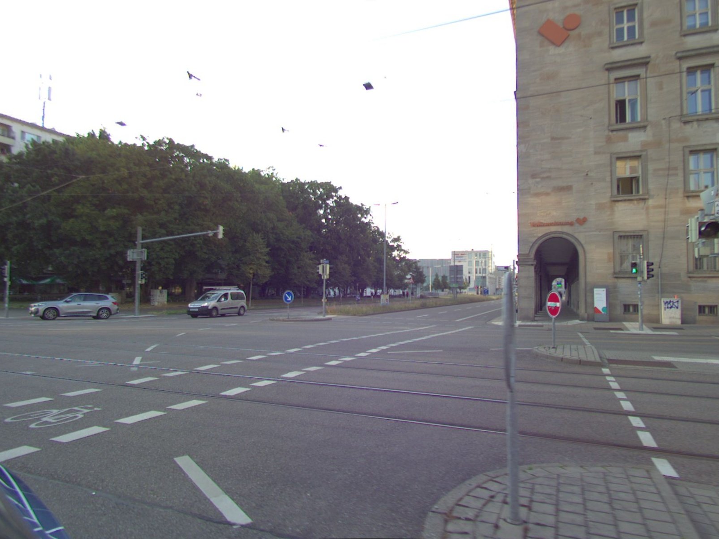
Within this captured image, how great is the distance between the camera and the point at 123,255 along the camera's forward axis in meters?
36.5

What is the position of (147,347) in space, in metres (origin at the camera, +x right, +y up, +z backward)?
(-5.81, -2.10, -12.53)

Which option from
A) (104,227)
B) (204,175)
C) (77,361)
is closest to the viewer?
(77,361)

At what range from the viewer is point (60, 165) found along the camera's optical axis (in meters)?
36.4

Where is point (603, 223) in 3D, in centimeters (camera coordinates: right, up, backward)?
(1335, 245, -2403)

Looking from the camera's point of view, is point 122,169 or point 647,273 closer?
point 647,273

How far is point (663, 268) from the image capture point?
898 inches

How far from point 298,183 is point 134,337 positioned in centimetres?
5350

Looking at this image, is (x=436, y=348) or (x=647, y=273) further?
(x=647, y=273)

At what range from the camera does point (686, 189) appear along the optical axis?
22519 millimetres

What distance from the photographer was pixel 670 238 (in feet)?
74.5

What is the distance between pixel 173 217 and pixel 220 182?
8.58 metres

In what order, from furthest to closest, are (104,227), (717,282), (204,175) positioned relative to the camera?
(204,175), (104,227), (717,282)

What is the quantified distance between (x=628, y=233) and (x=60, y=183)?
141ft

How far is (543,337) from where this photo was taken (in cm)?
1743

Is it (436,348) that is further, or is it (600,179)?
(600,179)

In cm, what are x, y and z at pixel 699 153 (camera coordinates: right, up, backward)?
(1777, 586, -2283)

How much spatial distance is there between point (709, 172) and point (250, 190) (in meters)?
38.4

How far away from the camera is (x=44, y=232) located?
35.1 m

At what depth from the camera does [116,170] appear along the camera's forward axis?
124 ft

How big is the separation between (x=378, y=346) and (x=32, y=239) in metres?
34.2

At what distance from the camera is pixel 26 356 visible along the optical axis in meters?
10.8

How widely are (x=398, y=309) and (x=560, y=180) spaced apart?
16.5 metres
